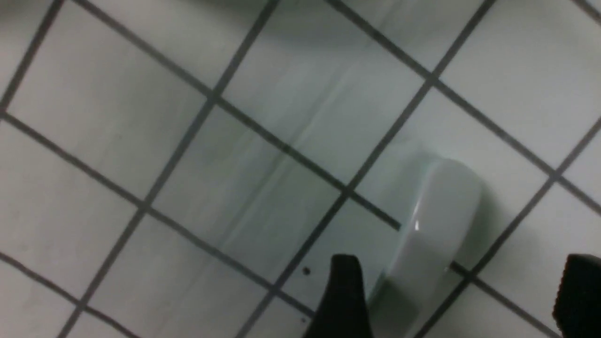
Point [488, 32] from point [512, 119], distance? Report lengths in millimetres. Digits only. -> 26
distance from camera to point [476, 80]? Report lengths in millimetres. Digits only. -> 126
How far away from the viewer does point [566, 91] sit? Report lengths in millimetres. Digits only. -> 127
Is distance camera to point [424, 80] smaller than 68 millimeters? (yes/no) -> no
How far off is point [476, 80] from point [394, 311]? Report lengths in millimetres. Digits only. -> 73
